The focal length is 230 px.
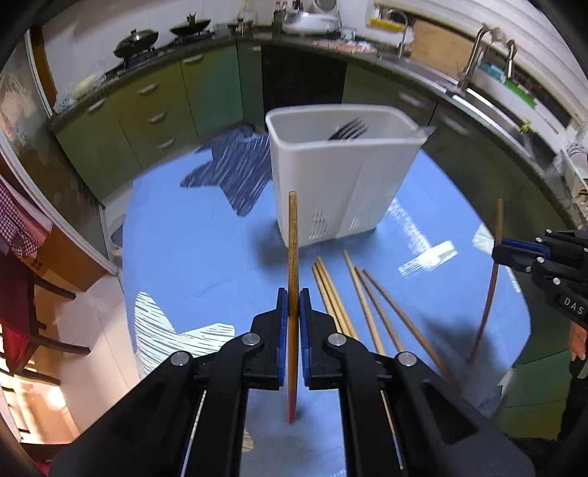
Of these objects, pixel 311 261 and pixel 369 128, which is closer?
pixel 369 128

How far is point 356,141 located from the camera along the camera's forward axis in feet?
0.51

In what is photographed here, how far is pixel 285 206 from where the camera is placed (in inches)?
8.27

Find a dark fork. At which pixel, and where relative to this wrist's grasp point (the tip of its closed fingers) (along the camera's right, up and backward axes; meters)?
(349, 130), offset (0.058, 0.145, -0.074)

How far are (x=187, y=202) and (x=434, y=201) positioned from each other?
0.41m

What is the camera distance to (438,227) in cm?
30.8

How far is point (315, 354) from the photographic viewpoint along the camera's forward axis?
0.07 meters

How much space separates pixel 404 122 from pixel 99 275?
144.4 centimetres

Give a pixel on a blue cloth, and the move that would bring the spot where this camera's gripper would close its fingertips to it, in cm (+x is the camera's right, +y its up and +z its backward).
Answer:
(206, 257), offset (-10.9, 1.3, -14.4)

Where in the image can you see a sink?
[488, 111]

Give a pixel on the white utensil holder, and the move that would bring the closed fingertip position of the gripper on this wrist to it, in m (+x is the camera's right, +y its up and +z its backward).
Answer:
(338, 183), offset (0.041, 0.085, -0.062)

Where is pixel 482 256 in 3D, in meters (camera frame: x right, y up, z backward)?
(0.321, -0.028, -0.281)

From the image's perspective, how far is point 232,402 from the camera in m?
0.05

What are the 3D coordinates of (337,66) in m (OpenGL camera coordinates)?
(0.189, 0.723, -0.722)

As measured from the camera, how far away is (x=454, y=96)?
497mm

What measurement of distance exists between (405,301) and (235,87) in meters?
1.66

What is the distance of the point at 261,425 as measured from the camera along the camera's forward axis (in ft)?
0.57

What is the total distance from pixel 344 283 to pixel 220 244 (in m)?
0.16

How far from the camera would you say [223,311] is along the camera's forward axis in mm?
239

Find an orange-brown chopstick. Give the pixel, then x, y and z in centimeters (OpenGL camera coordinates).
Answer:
(293, 235), at (0.1, 0.3, -12.5)

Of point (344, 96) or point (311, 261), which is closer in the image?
point (311, 261)

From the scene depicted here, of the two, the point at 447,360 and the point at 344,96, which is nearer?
the point at 447,360
